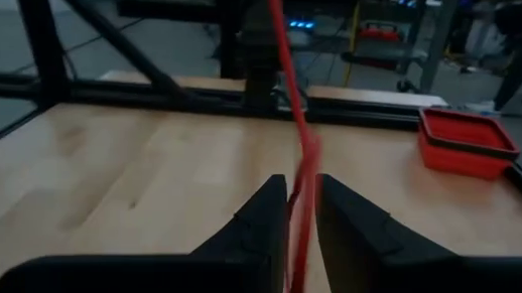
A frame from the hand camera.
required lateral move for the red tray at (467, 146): right
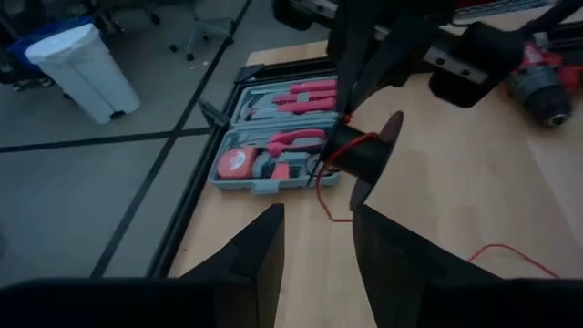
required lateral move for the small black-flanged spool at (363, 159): right
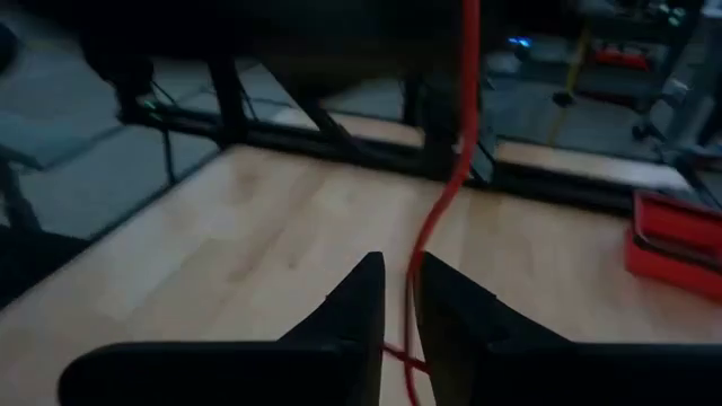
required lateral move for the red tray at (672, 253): right
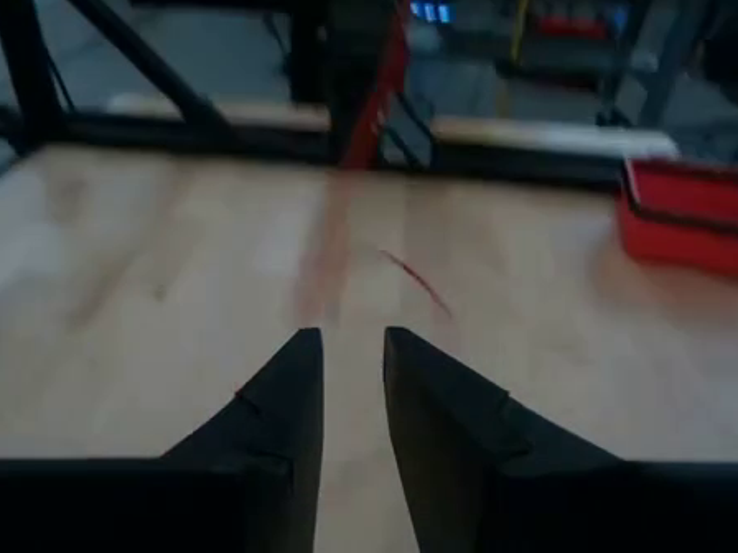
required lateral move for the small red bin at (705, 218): right
